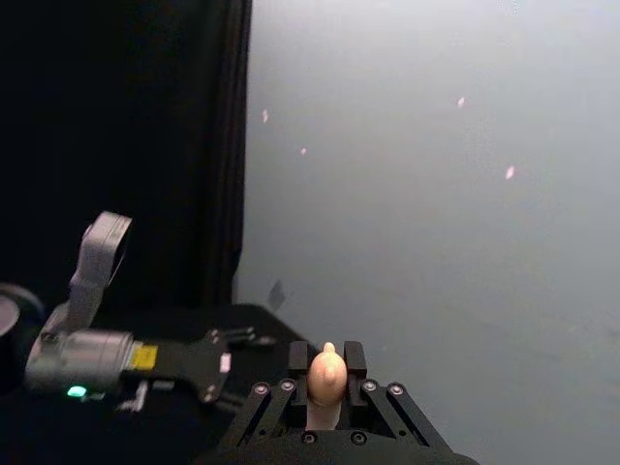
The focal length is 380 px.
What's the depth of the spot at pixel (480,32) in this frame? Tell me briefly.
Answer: Roughly 453 mm from the viewpoint.
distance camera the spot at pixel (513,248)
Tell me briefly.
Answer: Roughly 423 mm.
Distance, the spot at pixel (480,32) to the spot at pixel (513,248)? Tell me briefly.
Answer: Just about 261 mm.
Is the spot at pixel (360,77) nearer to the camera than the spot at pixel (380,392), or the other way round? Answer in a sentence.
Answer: That's the spot at pixel (380,392).
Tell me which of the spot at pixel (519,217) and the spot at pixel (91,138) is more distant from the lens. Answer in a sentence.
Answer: I think the spot at pixel (91,138).
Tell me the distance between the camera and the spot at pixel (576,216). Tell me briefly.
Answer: 372 mm or so.
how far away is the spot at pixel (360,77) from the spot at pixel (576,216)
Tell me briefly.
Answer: Roughly 392 mm.
